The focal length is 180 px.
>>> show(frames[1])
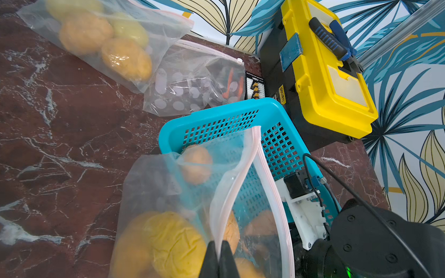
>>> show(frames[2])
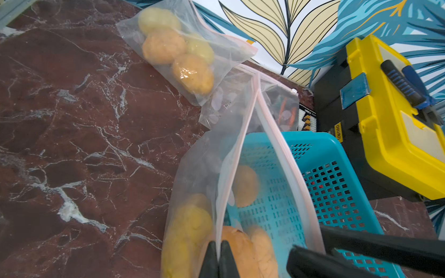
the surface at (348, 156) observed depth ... 0.361 meters
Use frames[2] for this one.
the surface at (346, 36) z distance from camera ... 0.499 meters
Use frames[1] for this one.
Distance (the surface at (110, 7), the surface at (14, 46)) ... 0.175 meters
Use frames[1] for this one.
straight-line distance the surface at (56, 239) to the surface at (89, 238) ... 0.039 meters
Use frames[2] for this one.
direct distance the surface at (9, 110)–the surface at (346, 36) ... 0.728 meters
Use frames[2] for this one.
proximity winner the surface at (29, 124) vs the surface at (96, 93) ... The surface at (29, 124)
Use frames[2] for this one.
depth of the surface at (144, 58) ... 0.379 meters
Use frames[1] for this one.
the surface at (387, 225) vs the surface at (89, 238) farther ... The surface at (89, 238)
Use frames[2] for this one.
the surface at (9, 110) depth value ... 0.262 meters
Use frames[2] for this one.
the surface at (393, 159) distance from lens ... 0.301 meters
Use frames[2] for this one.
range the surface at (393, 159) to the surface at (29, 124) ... 0.578 meters
